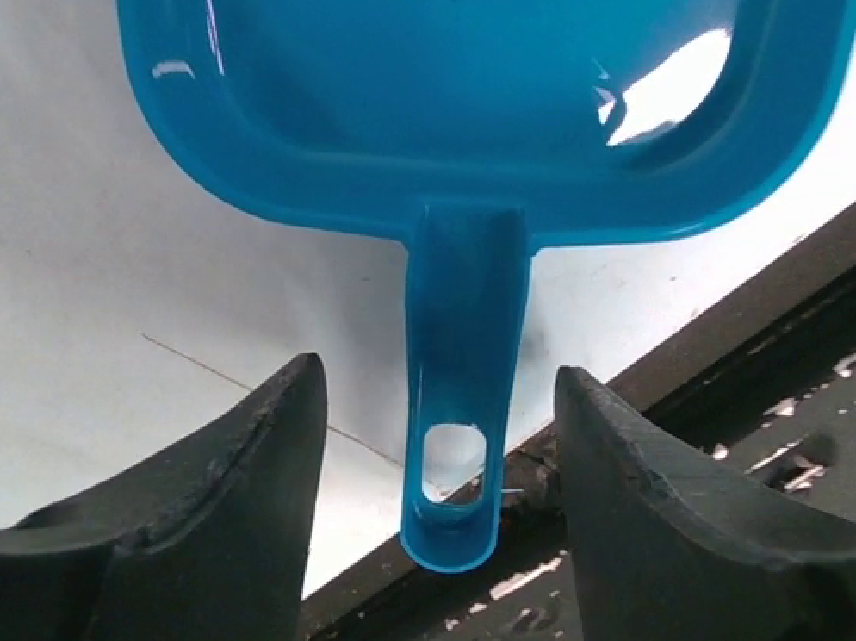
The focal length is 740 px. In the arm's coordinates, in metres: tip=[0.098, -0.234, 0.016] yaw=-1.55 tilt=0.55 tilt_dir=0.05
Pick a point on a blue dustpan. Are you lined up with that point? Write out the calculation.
Blue dustpan: pixel (400, 40)
Where the gripper would land: (435, 385)
Offset right in the image ≈ -0.007 m
Offset up in the image ≈ 0.066 m
Image right, in the arm's axes = (cos(yaw), sin(yaw)) = (cos(-1.55), sin(-1.55)) = (0.021, -1.000)
Image up, in the arm's axes = (-sin(yaw), cos(yaw)) = (1.000, 0.021)
Move = offset right × image right + offset up × image up = -0.007 × (0.021, -1.000) + 0.066 × (1.000, 0.021) = (0.066, 0.008) m
Target = tip + move = (0.098, -0.234) + (0.066, 0.008) = (0.164, -0.226) m
Distance to move = √(0.066² + 0.008²) = 0.066 m
Lined up (within 0.02 m)? 0.066 ≥ 0.02, so no
